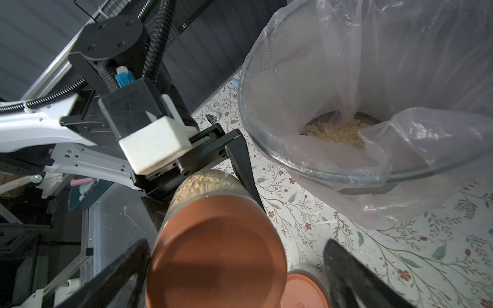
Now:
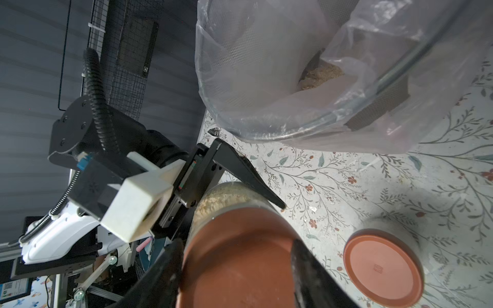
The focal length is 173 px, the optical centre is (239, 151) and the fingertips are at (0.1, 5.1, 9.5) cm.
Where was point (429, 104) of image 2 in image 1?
[402, 205]
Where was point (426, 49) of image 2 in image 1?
[430, 173]
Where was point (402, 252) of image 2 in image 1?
[325, 303]
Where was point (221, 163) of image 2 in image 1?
[232, 152]
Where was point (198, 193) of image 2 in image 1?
[195, 167]
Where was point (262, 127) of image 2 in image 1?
[286, 152]
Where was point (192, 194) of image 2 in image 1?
[191, 165]
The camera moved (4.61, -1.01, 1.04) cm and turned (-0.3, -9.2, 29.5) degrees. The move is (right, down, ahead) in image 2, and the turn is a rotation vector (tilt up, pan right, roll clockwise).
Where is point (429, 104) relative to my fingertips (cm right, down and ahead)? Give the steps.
In image 1: (402, 205)
Lens distortion: small
With the camera's turn undone = (402, 205) rotated by (0.3, 9.2, -29.5) degrees = (471, 102)
Shift in x = 471 - 429 = 42 px
Pixels from centre = 471 - 239 = 232 px
Depth = (focal length · move right - pixels from centre · move ahead) / shift = (173 · 4.61 - 232 · 1.04) / 42 = (797.53 - 241.28) / 42 = 556.25 / 42 = 13.2 cm
Right of the camera ≈ 14.7 cm
Down from the camera ≈ -3.4 cm
From the fingertips = (right, down, depth) - fingertips = (14.7, -3.4, 13.2) - (0.1, 5.1, 9.5) = (14.6, -8.5, 3.7) cm
Would the fingertips close on that exact spot? no
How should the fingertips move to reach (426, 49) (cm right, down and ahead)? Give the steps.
In image 1: (430, 173)
Lens distortion: small
With the camera's turn undone = (430, 173) rotated by (0.3, 9.2, -29.5) degrees = (486, 50)
Shift in x = 486 - 426 = 60 px
Pixels from centre = 486 - 239 = 247 px
Depth = (focal length · move right - pixels from centre · move ahead) / shift = (173 · 4.61 - 247 · 1.04) / 60 = (797.53 - 256.88) / 60 = 540.65 / 60 = 9.0 cm
Right of the camera ≈ 9.8 cm
Down from the camera ≈ -5.0 cm
From the fingertips = (right, down, depth) - fingertips = (9.8, -5.0, 9.0) - (0.1, 5.1, 9.5) = (9.7, -10.1, -0.5) cm
Would the fingertips close on that exact spot? no
